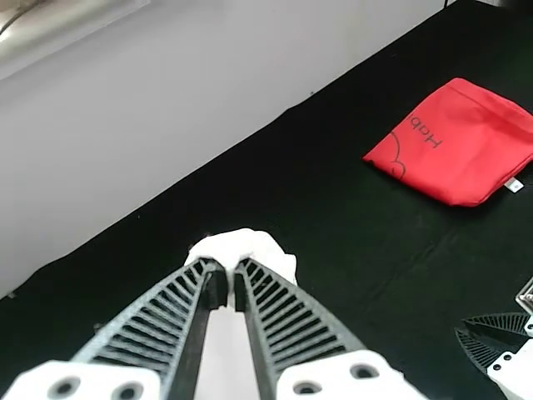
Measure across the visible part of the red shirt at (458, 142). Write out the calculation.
True size ≈ 17.2 cm
Edges: (409, 114), (515, 175)
Size in pixels = √((515 - 409)² + (175 - 114)²) = 122 px
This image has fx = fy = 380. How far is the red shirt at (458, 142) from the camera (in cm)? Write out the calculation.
Depth = focal length × true size / size in pixels = 380 × 17.2 / 122 = 53.6 cm
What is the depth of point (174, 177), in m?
0.63
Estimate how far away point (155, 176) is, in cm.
60.8
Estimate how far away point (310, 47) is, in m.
0.67
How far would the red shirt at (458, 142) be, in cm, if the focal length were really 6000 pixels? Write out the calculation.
Depth = focal length × true size / size in pixels = 6000 × 17.2 / 122 = 845.9 cm
